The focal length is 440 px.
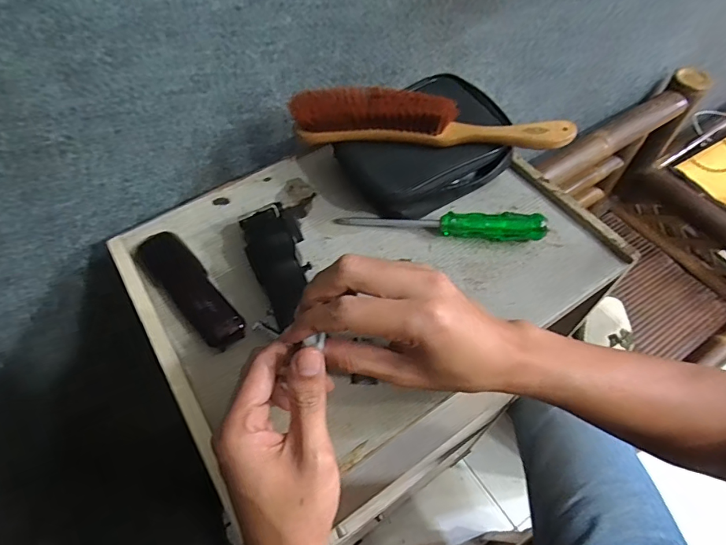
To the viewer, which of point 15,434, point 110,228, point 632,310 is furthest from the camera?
point 632,310

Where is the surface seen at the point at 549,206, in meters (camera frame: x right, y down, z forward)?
(0.185, -0.066, 0.442)

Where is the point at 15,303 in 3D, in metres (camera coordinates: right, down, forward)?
(-0.359, 0.032, 0.459)

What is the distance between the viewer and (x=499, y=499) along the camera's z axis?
1109 millimetres

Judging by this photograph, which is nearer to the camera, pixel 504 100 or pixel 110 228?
pixel 110 228

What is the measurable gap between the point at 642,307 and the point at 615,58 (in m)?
0.55

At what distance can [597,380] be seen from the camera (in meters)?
0.32

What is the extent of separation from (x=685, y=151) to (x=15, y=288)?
5.099 feet

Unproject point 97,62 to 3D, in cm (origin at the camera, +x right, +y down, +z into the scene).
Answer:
(-21.1, -16.7, 35.3)

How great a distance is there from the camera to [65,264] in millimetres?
459

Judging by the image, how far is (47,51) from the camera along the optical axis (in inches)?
12.94

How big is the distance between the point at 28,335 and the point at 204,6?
0.40 m

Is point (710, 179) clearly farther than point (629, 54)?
Yes

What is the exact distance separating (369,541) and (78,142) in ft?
3.38

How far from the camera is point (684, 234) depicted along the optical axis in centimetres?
114.0

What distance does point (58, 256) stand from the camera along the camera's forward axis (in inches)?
17.68

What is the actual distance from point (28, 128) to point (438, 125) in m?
0.34

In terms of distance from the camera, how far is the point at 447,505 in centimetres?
110.5

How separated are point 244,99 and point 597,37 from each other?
63.7cm

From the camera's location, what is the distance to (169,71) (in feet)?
1.28

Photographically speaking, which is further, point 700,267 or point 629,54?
point 700,267

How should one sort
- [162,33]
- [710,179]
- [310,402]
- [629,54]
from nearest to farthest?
1. [310,402]
2. [162,33]
3. [629,54]
4. [710,179]

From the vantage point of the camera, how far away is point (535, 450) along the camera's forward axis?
66.8 centimetres
